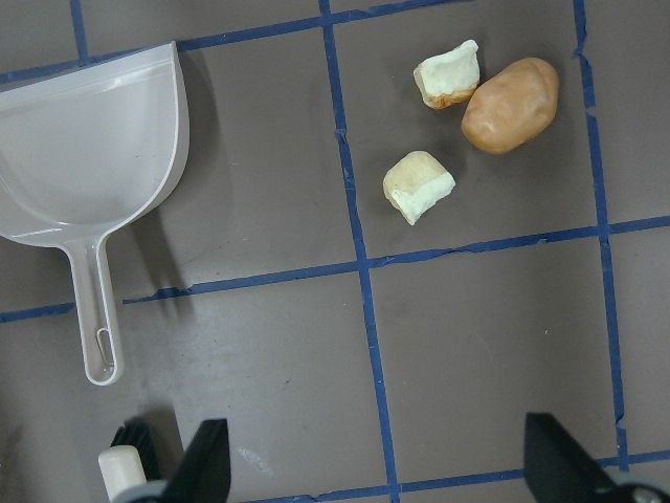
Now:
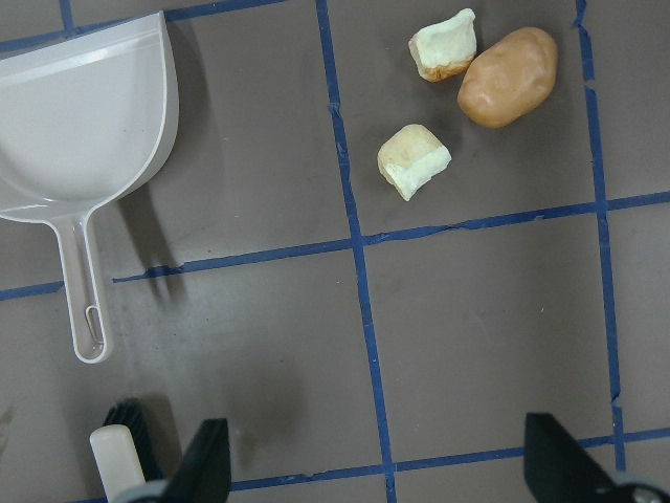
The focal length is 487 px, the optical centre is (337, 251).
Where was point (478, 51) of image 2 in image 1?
[482, 80]
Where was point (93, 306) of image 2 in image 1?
[104, 329]
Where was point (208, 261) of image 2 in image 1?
[217, 283]
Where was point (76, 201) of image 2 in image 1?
[89, 225]
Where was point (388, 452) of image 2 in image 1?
[394, 473]
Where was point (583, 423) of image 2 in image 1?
[587, 444]
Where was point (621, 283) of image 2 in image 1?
[623, 306]
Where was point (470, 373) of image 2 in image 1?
[475, 395]
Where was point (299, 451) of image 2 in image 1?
[305, 471]
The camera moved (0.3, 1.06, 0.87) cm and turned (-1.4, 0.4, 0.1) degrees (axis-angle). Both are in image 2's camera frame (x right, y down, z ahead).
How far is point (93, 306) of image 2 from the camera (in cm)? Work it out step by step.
Match in image 1: (104, 329)
Lens distortion: small
Without the rotation = (104, 329) rotated by (1.4, -0.4, -0.1) degrees = (101, 317)
Shift in y = 317 - 306 = 11 px
Pixels from centre = 317 - 251 = 66 px
Depth = (focal length · move down - pixels from centre · move ahead) / shift = (487 · 1.06 - 66 · 0.87) / 11 = (516.22 - 57.42) / 11 = 458.8 / 11 = 41.7 cm
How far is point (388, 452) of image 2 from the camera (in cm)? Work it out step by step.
Match in image 1: (394, 473)
Lens distortion: small
Without the rotation = (394, 473) rotated by (1.4, -0.4, -0.1) degrees = (390, 459)
Shift in y = 459 - 452 = 7 px, too small to triangulate
Estimated depth ≈ 50.5 cm
